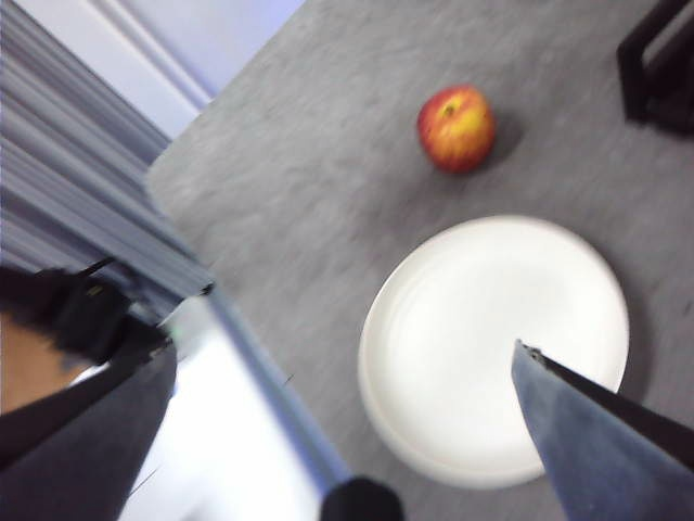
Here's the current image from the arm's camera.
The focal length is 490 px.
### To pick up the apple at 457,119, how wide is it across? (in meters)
0.067 meters

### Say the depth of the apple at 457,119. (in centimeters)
43.9 centimeters

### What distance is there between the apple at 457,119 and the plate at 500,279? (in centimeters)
14.8 centimeters

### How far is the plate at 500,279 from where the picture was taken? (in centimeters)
40.8 centimeters

